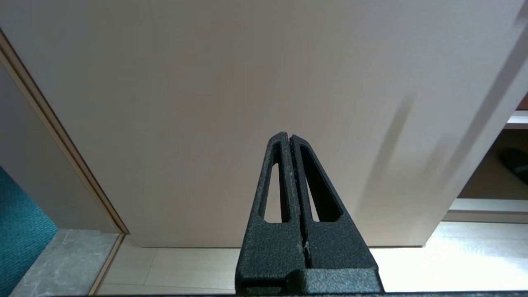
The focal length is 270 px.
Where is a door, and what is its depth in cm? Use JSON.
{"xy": [230, 82], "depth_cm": 50.6}
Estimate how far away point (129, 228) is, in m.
0.820
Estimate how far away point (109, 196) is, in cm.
72.4
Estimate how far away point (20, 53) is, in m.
0.480
